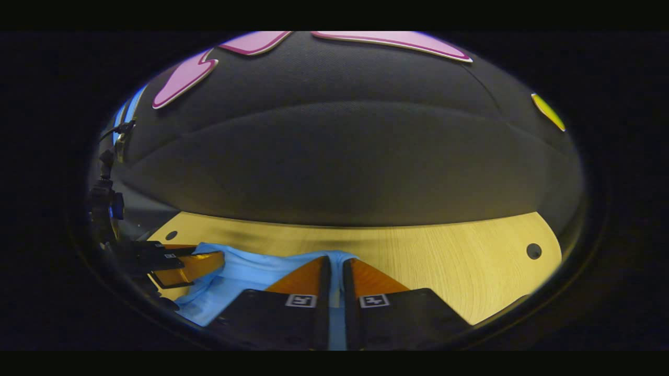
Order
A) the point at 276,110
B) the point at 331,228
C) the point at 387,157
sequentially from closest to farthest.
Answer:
1. the point at 276,110
2. the point at 387,157
3. the point at 331,228

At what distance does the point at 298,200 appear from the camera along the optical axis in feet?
0.852

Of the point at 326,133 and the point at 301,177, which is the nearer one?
the point at 326,133

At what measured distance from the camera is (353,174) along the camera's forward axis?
0.206 m

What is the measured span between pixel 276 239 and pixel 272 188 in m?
0.130

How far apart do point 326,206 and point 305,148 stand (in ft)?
0.399

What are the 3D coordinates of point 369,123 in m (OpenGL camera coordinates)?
(0.037, 0.093, -0.147)

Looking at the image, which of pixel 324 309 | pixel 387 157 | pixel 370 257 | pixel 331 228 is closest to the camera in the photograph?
pixel 324 309

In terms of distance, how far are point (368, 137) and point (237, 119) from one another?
0.168 meters

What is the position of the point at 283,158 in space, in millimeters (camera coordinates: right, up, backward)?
(-67, 62, -192)

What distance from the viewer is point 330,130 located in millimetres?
158

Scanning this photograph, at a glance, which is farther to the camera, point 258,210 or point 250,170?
point 258,210

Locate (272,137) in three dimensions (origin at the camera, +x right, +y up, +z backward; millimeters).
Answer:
(-76, 88, -166)

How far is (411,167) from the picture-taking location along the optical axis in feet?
0.608

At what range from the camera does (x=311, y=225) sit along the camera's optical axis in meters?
0.324

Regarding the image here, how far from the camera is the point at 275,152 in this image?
0.608ft

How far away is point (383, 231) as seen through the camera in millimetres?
282

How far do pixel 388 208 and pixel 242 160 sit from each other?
0.247 metres

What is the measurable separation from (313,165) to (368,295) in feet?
0.580

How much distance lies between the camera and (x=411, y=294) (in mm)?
65

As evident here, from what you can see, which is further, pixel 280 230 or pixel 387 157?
pixel 280 230

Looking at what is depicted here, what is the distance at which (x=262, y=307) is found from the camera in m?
0.054

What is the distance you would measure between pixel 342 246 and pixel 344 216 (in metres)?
0.062
